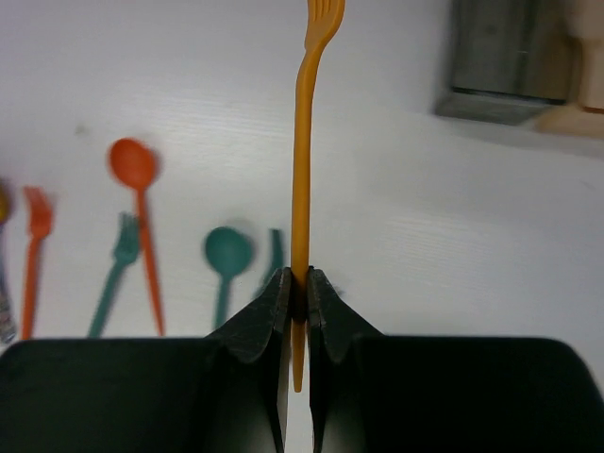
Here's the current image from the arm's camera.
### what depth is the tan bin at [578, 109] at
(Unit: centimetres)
About 23.9 centimeters.

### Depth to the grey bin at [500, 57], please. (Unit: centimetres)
About 24.9 centimeters.

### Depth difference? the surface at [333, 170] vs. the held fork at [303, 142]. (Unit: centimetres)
About 18.4 centimeters.

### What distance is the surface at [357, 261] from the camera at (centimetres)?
About 31.1 centimeters.

